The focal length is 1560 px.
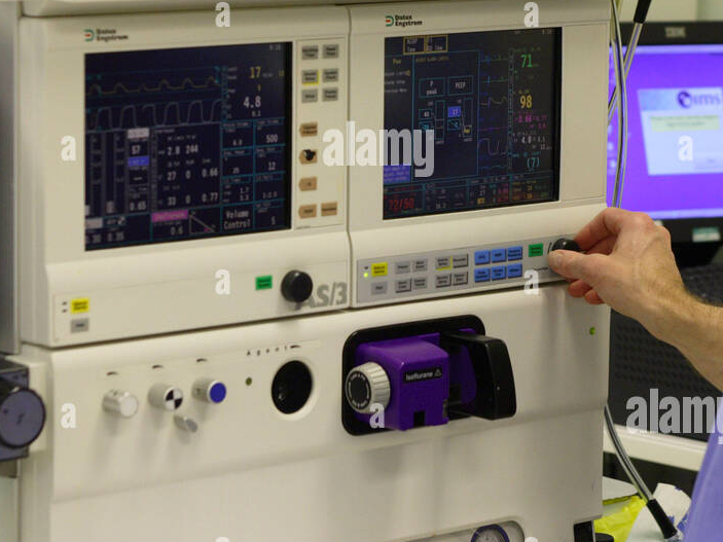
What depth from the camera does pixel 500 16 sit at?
1.39 m

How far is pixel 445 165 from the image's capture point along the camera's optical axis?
1.38 metres

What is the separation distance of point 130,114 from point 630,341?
4.81 feet

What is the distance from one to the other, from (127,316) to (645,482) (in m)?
1.01

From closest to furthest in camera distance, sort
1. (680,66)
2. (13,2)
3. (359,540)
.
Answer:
(13,2) → (359,540) → (680,66)

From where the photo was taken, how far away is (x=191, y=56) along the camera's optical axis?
4.00 feet

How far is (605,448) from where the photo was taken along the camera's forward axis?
2.03 meters

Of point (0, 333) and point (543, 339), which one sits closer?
point (0, 333)

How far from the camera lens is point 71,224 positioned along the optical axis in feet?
3.84

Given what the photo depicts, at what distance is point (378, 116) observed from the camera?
133 centimetres

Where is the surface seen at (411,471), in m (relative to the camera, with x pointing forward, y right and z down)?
(1.40, 0.04, 0.18)

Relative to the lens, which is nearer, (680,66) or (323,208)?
(323,208)

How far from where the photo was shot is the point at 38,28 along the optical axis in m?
1.14

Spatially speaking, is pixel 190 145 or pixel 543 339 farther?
pixel 543 339

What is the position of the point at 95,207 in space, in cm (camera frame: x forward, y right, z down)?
(118, -20, -5)

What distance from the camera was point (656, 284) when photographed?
1450 millimetres

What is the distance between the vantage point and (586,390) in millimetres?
1499

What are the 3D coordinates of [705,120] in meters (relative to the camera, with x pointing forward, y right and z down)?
(2.98, 0.66, -0.29)

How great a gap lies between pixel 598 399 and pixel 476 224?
0.76ft

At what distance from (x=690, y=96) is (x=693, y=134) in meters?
0.07

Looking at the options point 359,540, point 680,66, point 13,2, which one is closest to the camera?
point 13,2

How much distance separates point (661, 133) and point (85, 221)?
6.29 ft

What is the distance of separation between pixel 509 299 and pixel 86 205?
1.42 feet
